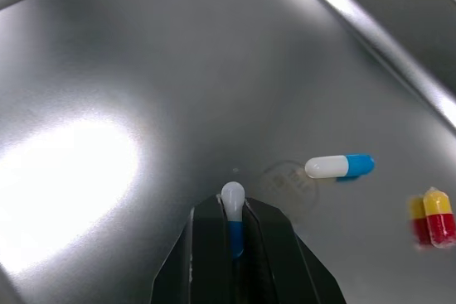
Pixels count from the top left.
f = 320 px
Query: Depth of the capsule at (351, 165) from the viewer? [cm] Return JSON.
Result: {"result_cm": 11.3}
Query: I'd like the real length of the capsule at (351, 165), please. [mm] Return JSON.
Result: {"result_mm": 25}
